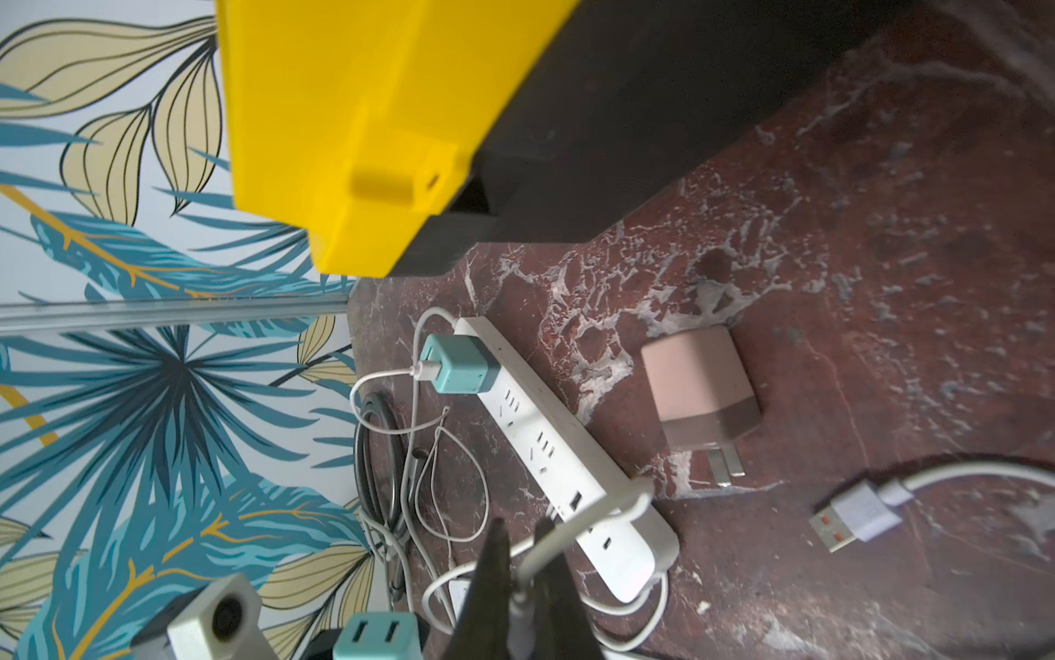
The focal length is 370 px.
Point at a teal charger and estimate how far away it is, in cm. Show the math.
Location: (470, 367)
Endpoints: (459, 394), (460, 335)
Size in pixels = sqrt((460 - 459)^2 + (394 - 335)^2) = 59 px
Real size: about 4.1 cm
Distance from the camera = focal length * real size / size in pixels = 370 * 4.1 / 59 = 25.7 cm
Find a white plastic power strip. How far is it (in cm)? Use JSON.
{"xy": [632, 551], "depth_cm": 19.4}
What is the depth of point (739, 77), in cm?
12.2
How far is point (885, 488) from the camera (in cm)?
13.2
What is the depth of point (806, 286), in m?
0.151
